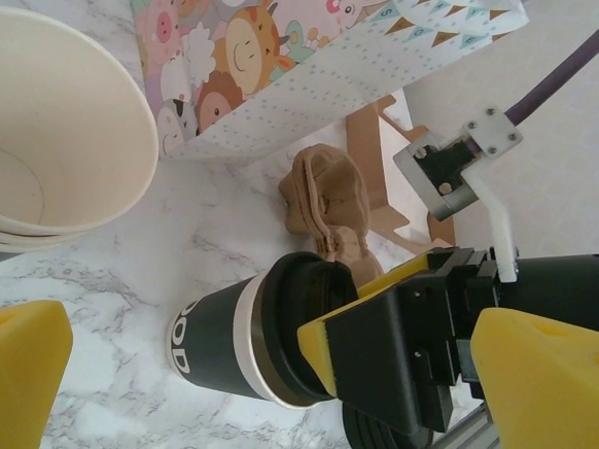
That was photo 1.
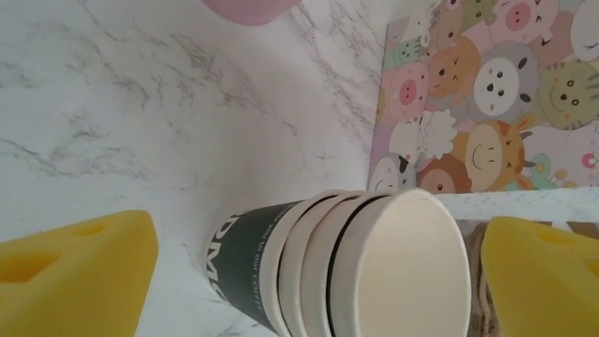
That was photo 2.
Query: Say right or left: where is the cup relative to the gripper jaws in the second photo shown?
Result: Right.
